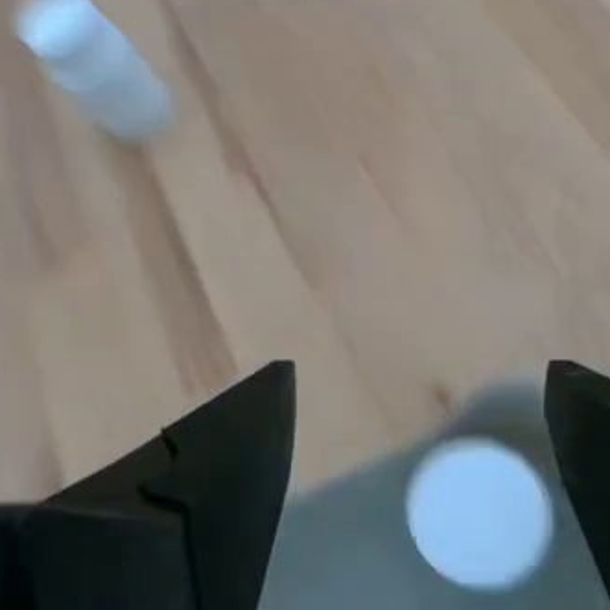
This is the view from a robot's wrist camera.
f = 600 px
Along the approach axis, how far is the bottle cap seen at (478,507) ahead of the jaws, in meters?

0.028

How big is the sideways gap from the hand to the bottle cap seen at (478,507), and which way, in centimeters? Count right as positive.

2.0

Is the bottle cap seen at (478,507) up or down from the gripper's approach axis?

down

